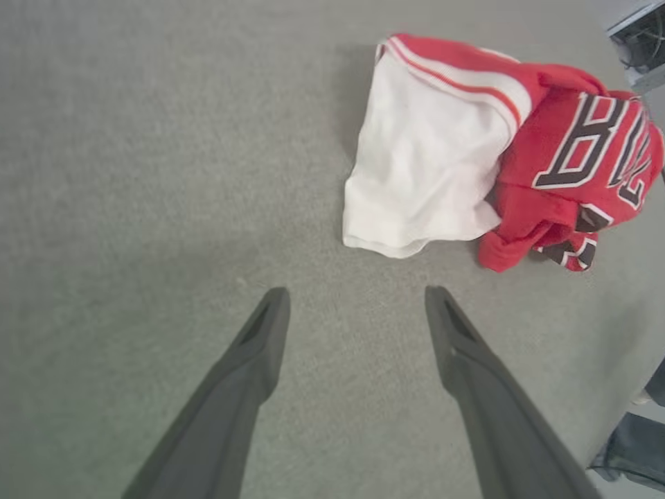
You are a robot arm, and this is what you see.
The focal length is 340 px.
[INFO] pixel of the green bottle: can't see any green bottle
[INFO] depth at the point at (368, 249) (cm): 20
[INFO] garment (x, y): (432, 167)
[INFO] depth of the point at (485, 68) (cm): 18
